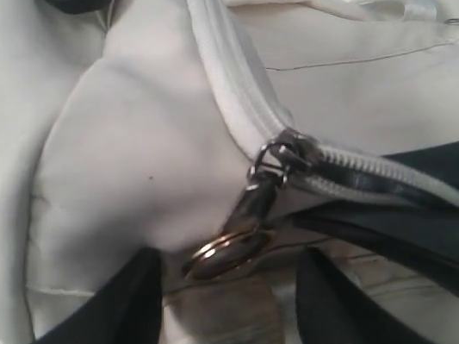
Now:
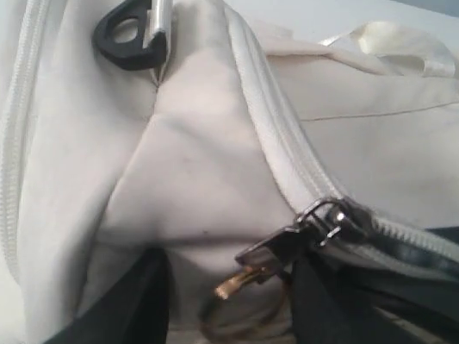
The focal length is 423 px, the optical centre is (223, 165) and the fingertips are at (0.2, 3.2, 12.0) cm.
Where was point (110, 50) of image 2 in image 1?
out of view
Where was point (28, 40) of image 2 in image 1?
out of view
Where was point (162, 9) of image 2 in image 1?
out of view
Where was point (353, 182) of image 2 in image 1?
[327, 127]
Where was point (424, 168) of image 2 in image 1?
[405, 112]
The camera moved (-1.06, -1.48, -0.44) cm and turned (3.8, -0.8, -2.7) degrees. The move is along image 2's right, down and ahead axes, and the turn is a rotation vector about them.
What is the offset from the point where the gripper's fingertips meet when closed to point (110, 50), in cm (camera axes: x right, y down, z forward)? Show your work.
Same point in image 1: out of view, so can't triangulate
Depth ≈ 15.2 cm
Right of the camera = (x - centre x) × depth / focal length = (110 - 223) × 15.2 / 423 = -4.1 cm
Down from the camera = (y - centre y) × depth / focal length = (50 - 165) × 15.2 / 423 = -4.1 cm
Offset = (right, down, depth) - fingertips = (-4.1, -4.1, 15.2) - (0.2, 3.2, 12.0) = (-4.3, -7.3, 3.2) cm
Between the fingers? no
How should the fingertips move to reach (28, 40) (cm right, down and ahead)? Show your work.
Same point in image 1: out of view, so can't triangulate
Depth ≈ 14.9 cm
Right of the camera = (x - centre x) × depth / focal length = (28 - 223) × 14.9 / 423 = -6.9 cm
Down from the camera = (y - centre y) × depth / focal length = (40 - 165) × 14.9 / 423 = -4.4 cm
Offset = (right, down, depth) - fingertips = (-6.9, -4.4, 14.9) - (0.2, 3.2, 12.0) = (-7.1, -7.6, 2.9) cm
Between the fingers? no
